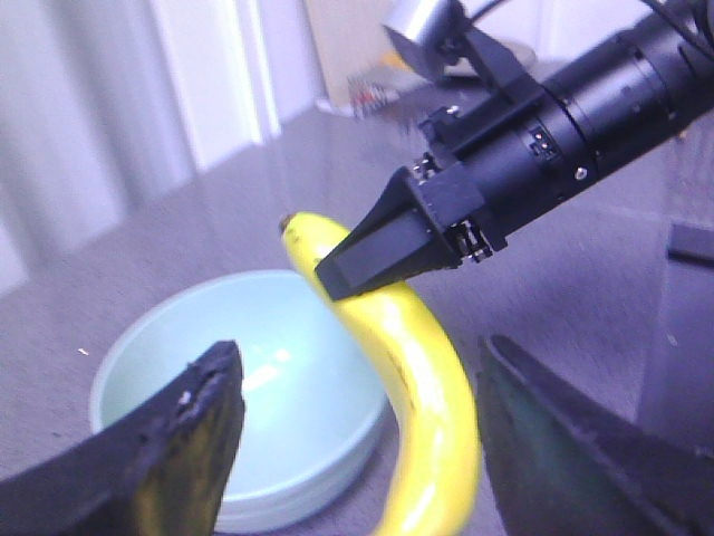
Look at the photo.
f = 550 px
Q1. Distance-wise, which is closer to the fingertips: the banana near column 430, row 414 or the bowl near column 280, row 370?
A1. the banana

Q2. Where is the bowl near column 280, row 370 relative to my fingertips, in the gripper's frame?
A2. 60 mm to the left, 184 mm down, 295 mm forward

